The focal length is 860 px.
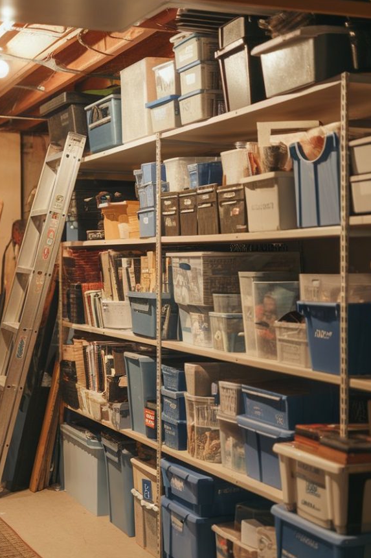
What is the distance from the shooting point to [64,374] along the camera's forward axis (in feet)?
20.1

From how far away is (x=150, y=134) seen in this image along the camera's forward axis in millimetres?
4813

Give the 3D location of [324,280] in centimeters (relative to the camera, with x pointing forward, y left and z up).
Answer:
(338, -55, -1)

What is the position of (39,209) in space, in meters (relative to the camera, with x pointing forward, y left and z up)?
(6.02, 1.02, 0.49)

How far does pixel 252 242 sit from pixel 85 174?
181 centimetres

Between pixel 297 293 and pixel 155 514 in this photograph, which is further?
pixel 155 514

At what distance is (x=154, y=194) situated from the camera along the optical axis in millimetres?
4832

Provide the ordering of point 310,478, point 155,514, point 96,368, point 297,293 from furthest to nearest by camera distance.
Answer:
point 96,368 > point 155,514 > point 297,293 > point 310,478

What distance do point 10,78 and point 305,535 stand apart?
3.74 m

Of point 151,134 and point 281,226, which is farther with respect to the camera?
point 151,134

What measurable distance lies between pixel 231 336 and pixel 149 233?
1048 mm

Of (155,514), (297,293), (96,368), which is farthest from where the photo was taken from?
(96,368)

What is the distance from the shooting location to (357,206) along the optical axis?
3.13 metres

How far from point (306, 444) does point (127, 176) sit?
354 centimetres

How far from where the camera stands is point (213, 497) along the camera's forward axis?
4275mm

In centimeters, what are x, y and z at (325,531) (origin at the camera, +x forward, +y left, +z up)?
(301, -49, -89)

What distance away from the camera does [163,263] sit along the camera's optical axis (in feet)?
15.7

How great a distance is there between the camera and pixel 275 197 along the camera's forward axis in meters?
3.60

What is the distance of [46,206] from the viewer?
597cm

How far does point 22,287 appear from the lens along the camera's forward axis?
6095 mm

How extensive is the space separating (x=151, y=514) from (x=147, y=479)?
0.19 meters

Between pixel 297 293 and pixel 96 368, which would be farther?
pixel 96 368

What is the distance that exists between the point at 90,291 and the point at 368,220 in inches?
122
